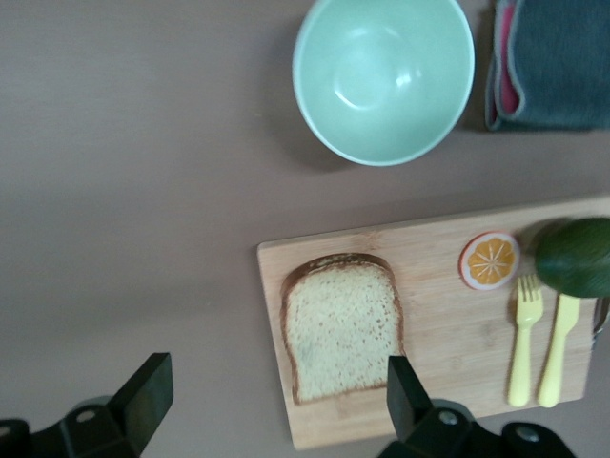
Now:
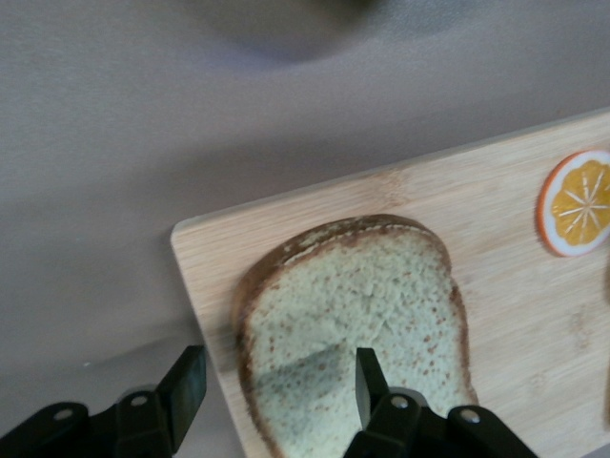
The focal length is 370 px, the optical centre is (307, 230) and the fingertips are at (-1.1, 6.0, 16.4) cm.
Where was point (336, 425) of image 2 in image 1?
[325, 355]
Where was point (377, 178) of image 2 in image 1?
[363, 235]
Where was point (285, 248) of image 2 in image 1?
[310, 265]
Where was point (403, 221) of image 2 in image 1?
[372, 260]
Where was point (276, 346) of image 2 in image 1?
[299, 310]
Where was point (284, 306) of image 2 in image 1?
[305, 292]
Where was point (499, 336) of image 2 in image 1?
[431, 329]
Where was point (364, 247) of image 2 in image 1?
[348, 270]
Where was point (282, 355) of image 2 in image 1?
[302, 315]
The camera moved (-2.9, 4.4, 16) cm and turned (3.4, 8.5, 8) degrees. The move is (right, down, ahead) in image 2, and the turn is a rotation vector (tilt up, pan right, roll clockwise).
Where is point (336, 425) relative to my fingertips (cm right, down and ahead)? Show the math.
Match in image 1: (325, 355)
Lens distortion: small
Corrected for the turn = (325, 355) rotated by (-3.4, -8.5, -8) degrees = (289, 380)
Shift in x = 289 - 336 = -47 px
Pixels from centre = 289 - 307 = -18 px
Depth = (focal length * move right - pixels from centre * move ahead) / shift = (370 * (-2.9) - (-18) * 16) / (-47) = (-1073 - (-288)) / (-47) = -785 / (-47) = 16.7 cm
Right of the camera = (x - centre x) * depth / focal length = (336 - 307) * 16.7 / 370 = 1.3 cm
Down from the camera = (y - centre y) * depth / focal length = (425 - 230) * 16.7 / 370 = 8.8 cm
From the fingertips = (right, down, depth) - fingertips = (1.3, 8.8, 16.7) - (-1.1, 6.0, 16.4) = (2.4, 2.8, 0.3) cm
Between the fingers? no
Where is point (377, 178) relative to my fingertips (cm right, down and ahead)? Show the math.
Match in image 1: (363, 235)
Lens distortion: small
Corrected for the turn = (363, 235) rotated by (-3.4, -8.5, -8) degrees = (310, 253)
Shift in y = 253 - 178 = 75 px
Pixels from centre = 253 - 230 = 23 px
Depth = (focal length * move down - pixels from centre * move ahead) / shift = (370 * 4.4 - 23 * 16) / 75 = (1628 - 368) / 75 = 1260 / 75 = 16.8 cm
Right of the camera = (x - centre x) * depth / focal length = (377 - 307) * 16.8 / 370 = 3.2 cm
Down from the camera = (y - centre y) * depth / focal length = (178 - 230) * 16.8 / 370 = -2.4 cm
From the fingertips = (right, down, depth) - fingertips = (3.2, -2.4, 16.8) - (-1.1, 6.0, 16.4) = (4.3, -8.4, 0.4) cm
Between the fingers? no
